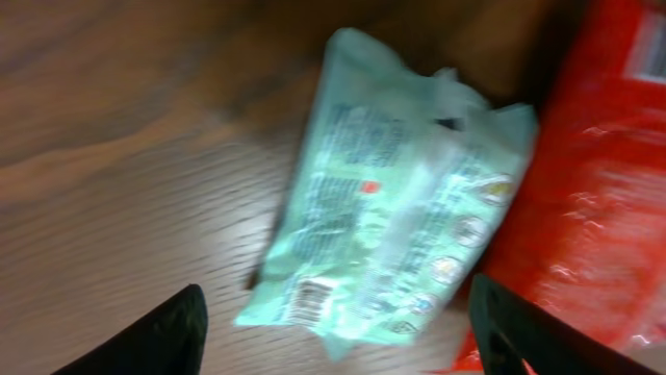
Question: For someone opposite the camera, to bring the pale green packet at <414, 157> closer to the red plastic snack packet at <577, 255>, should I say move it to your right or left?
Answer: Left

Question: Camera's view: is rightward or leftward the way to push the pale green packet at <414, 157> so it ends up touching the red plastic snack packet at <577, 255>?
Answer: Rightward

